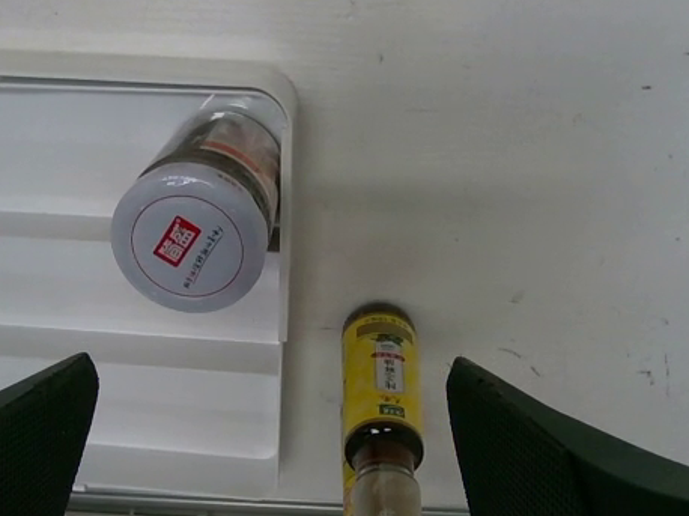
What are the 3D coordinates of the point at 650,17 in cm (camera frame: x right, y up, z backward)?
(13.7, 10.8, -28.4)

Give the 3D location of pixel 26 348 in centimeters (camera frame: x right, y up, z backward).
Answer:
(-20.9, -5.9, -36.7)

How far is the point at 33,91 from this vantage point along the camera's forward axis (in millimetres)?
292

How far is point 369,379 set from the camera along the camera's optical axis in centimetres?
29.2

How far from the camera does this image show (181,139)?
26.4 centimetres

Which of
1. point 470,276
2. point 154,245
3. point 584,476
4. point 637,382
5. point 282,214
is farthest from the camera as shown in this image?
point 637,382

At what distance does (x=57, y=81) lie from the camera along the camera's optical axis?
25.8 centimetres

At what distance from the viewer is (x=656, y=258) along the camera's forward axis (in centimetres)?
33.8

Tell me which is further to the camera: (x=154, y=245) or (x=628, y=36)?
(x=628, y=36)

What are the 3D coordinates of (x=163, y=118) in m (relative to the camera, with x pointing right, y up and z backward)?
(-0.092, 0.071, -0.299)

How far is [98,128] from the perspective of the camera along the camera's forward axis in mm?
302

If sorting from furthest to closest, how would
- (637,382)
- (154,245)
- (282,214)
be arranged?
1. (637,382)
2. (282,214)
3. (154,245)

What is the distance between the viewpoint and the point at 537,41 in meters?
0.289

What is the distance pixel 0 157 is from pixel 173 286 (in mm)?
152

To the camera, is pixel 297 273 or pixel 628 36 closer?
pixel 628 36

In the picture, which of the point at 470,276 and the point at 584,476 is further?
the point at 470,276

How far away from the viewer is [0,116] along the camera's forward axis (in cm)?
29.8

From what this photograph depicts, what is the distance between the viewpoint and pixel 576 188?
321 mm

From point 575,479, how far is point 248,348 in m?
0.298

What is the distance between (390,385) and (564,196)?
0.451ft

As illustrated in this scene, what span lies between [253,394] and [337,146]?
17.4cm

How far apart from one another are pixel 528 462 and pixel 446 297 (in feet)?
0.836

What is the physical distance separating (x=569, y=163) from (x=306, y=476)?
0.273m
